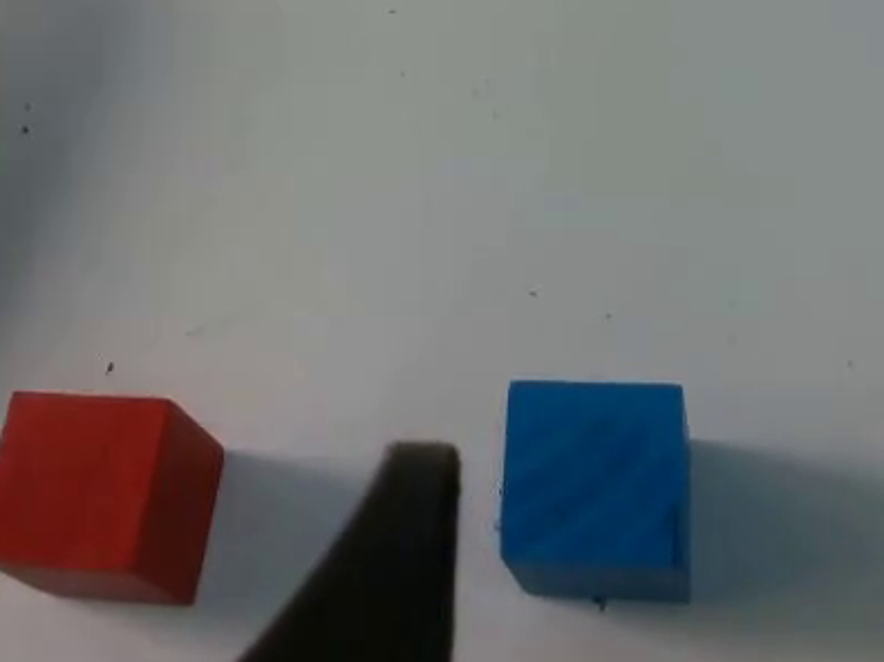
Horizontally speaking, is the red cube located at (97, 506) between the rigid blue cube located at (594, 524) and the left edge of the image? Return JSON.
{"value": "yes"}

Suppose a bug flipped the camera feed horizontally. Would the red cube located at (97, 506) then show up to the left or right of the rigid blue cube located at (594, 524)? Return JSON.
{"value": "right"}

